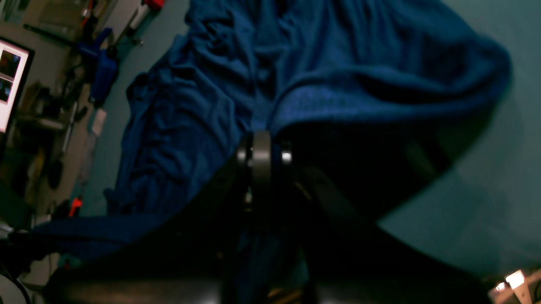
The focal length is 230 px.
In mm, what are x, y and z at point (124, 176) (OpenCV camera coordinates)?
(-270, 44, 424)

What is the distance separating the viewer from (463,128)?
0.130m

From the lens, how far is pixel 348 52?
19.2 cm

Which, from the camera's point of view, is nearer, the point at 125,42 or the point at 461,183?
the point at 461,183

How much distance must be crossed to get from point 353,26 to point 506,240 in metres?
0.174

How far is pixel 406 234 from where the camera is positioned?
0.146m

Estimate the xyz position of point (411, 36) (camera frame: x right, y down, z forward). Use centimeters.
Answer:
(9.9, -8.1, 16.2)

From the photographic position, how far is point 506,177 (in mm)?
122

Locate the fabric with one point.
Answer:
(296, 85)

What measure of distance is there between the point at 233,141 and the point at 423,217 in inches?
7.02

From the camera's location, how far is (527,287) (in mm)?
111

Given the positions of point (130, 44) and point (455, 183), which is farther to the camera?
point (130, 44)

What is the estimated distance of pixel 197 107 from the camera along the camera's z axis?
306 millimetres

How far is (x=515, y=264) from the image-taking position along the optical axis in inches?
4.52

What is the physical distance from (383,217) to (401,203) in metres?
0.015

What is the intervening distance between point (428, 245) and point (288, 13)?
0.760 ft

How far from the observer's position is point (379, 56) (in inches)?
6.86

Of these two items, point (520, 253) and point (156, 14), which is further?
point (156, 14)
